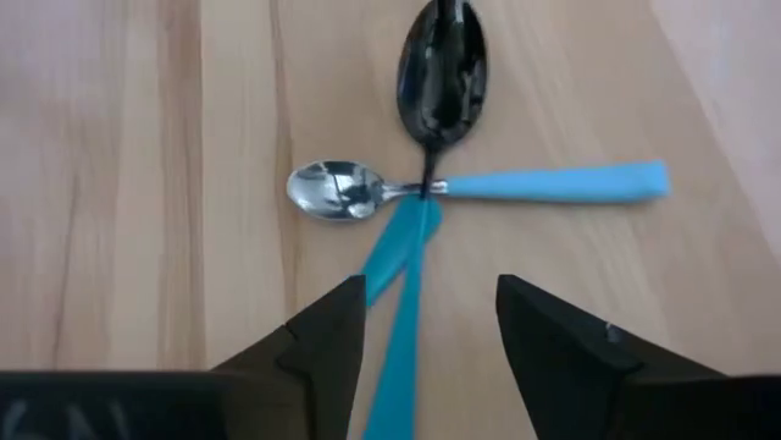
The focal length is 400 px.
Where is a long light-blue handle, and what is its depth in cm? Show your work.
Location: (630, 182)
Edge pixels: (451, 196), (668, 179)
Span in pixels = sqrt((668 - 451)^2 + (196 - 179)^2) = 218 px
Actual span ≈ 8.8 cm
Distance = focal length * actual span / span in pixels = 400 * 8.8 / 218 = 16.1 cm
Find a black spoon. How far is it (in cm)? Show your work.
Location: (443, 65)
Edge pixels: (397, 99), (483, 99)
Span in pixels = 483 - 397 = 86 px
Actual span ≈ 3.9 cm
Distance = focal length * actual span / span in pixels = 400 * 3.9 / 86 = 18.1 cm
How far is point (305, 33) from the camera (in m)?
0.22
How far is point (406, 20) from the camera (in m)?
0.21
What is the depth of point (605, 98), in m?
0.18
